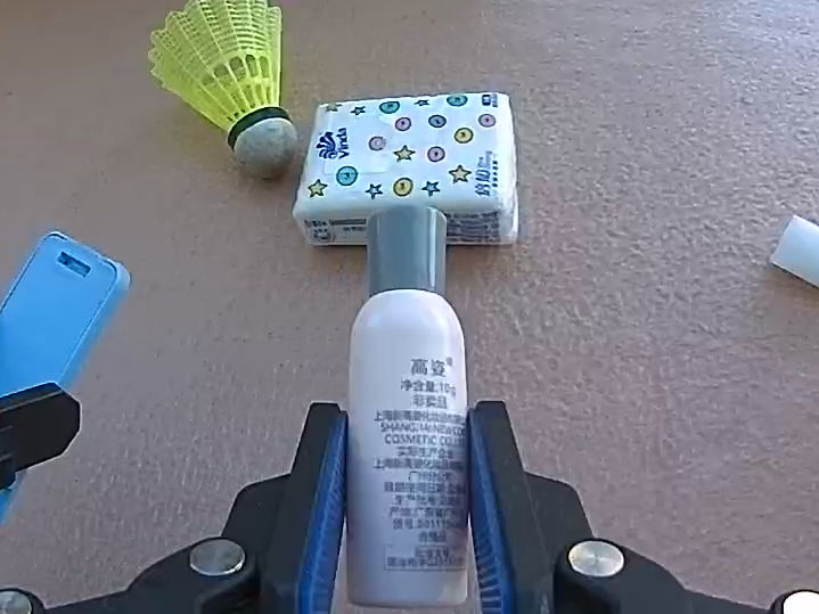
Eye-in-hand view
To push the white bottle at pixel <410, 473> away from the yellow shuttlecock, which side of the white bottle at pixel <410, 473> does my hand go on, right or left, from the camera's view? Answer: left
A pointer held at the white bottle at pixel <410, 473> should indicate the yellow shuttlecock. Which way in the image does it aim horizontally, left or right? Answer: left
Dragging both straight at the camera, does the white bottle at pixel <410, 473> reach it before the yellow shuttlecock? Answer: yes
